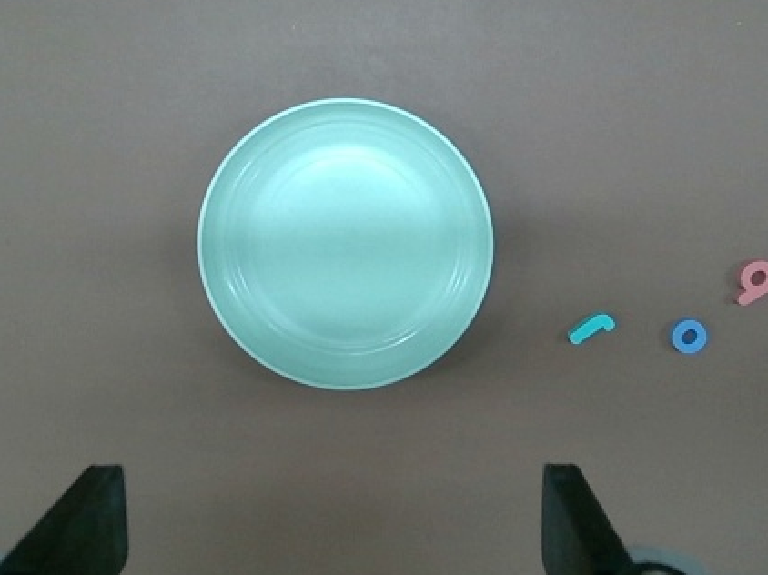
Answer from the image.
20 inches of clearance, enough for the green plate? Answer yes or no. Answer: Yes.
